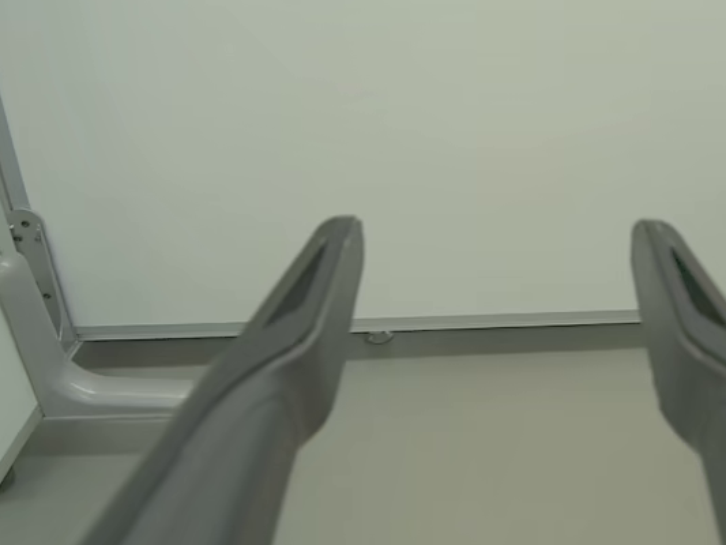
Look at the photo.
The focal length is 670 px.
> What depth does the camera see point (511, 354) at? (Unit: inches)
35.1 in
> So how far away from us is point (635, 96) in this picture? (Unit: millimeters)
678 mm
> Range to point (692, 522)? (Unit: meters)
0.656 m
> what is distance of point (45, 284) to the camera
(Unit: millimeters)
817 mm
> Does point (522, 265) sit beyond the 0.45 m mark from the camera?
yes
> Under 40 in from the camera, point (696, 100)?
yes
